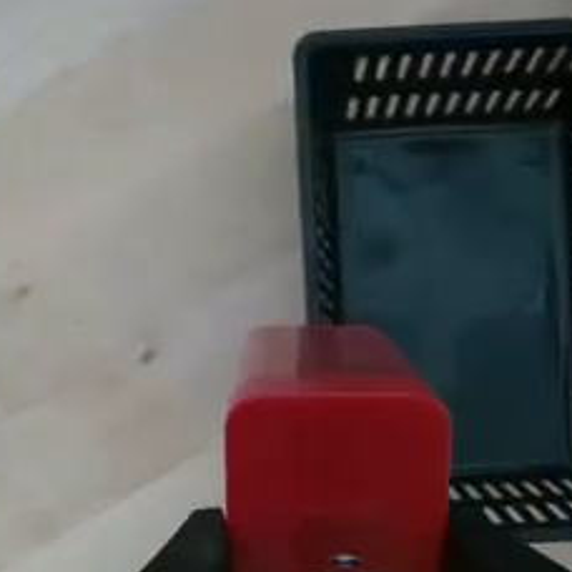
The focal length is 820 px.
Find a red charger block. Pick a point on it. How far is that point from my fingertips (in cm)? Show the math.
Where the fingertips would meet: pixel (330, 538), depth: about 11.0 cm
Red charger block: pixel (339, 437), depth: about 9.6 cm
Forward = object depth - fingertip depth = 9.6 - 11.0 = -1.4 cm
Right of the fingertips: about 0.0 cm
Down from the fingertips: about -1.4 cm
Distance = sqrt(forward^2 + right^2 + down^2) = sqrt((-1.4)^2 + 0.0^2 + (-1.4)^2) = 2.0 cm
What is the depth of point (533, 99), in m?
0.28
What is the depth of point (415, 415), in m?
0.10
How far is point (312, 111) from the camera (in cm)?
24.5
